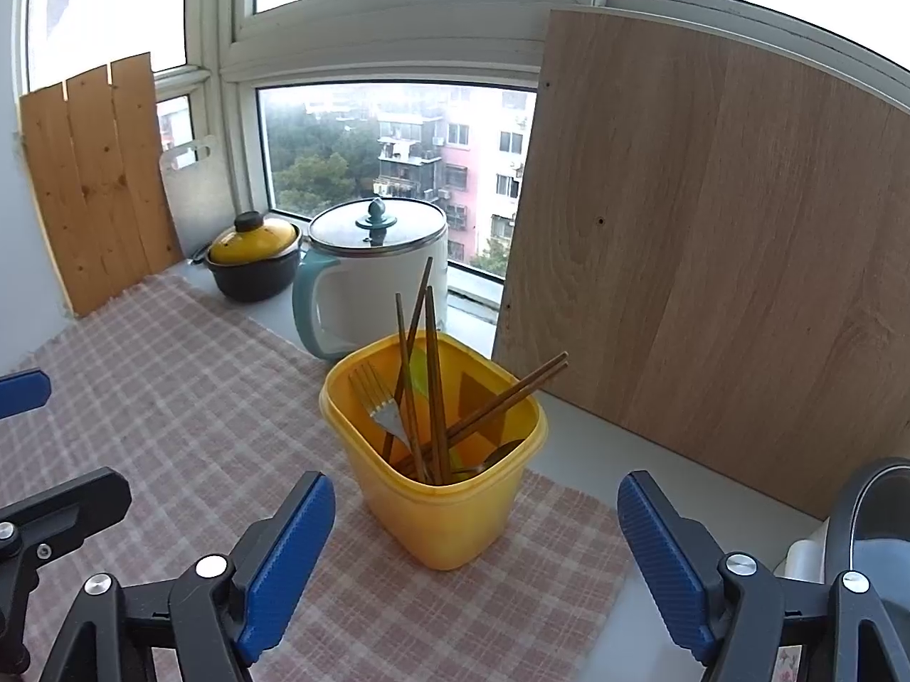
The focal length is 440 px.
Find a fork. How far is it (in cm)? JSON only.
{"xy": [376, 398], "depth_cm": 33.3}
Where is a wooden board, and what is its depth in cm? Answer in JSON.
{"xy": [783, 283], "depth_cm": 31.0}
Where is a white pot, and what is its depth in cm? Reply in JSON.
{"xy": [368, 251], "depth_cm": 43.4}
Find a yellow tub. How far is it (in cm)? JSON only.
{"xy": [443, 527], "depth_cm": 26.3}
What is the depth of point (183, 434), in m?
0.409
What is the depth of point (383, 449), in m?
0.354
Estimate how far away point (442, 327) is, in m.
0.564
